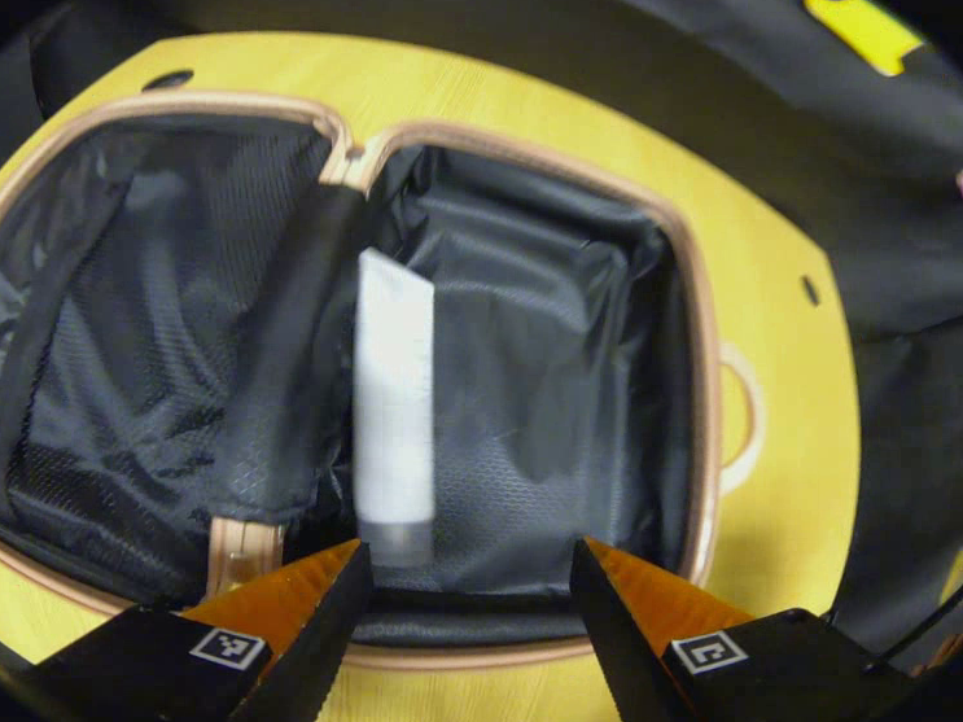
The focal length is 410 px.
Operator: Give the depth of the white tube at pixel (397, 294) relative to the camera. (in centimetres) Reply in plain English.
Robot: From the viewpoint of this photo, the white tube at pixel (397, 294) is 20.0 centimetres away.
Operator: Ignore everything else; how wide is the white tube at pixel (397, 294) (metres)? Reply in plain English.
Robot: Measured across, the white tube at pixel (397, 294) comes to 0.038 metres.
